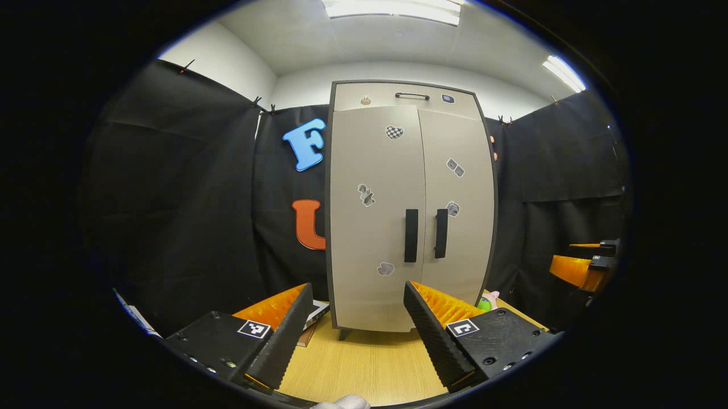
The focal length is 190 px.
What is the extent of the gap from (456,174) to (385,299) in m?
0.446

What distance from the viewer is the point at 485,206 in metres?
0.438

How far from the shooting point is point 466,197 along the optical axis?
43.6cm

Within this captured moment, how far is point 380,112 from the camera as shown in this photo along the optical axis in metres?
0.446

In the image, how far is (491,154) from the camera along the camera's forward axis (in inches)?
16.92

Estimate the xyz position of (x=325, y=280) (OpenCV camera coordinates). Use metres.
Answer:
(-0.222, 0.496, 0.976)

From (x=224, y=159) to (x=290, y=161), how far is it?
40.6 cm

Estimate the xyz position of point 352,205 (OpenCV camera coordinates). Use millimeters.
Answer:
(-26, -3, 463)

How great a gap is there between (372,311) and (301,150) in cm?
98.7

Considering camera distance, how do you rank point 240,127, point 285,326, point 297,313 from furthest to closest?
point 240,127, point 297,313, point 285,326

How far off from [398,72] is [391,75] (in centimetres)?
10.9

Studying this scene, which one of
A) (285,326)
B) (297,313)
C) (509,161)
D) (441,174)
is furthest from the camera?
(509,161)

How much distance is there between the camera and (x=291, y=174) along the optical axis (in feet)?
3.251

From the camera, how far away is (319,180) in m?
1.003

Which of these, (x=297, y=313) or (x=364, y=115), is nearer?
(x=297, y=313)

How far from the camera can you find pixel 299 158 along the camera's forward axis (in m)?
0.991

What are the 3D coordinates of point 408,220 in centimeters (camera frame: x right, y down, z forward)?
(11.0, 3.8, 43.5)

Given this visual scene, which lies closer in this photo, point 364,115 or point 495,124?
point 364,115

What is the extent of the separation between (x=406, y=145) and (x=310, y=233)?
76.2 centimetres

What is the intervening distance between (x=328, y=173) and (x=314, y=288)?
2.805ft

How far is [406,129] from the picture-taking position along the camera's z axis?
437 millimetres

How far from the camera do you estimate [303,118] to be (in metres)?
0.966

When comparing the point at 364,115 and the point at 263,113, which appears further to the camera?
the point at 263,113
